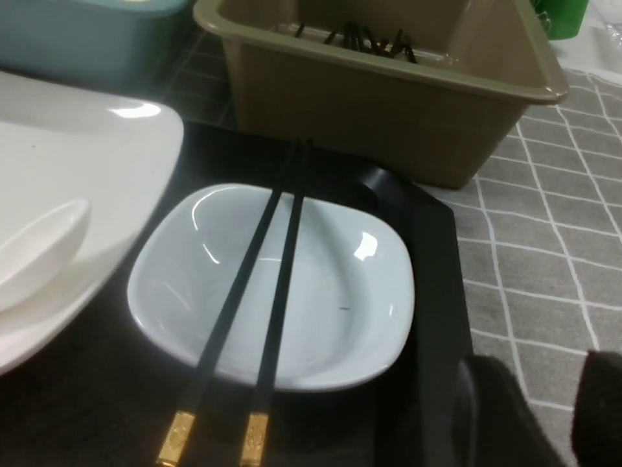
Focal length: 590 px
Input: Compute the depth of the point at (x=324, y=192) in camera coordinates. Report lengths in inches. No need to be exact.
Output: 15
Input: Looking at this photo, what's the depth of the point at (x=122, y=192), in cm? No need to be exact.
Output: 33
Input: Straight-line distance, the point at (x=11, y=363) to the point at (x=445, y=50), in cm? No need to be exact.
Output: 52
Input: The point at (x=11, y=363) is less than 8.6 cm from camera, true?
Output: no
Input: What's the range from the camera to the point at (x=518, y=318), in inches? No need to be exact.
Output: 12
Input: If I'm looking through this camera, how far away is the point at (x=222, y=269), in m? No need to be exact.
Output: 0.31
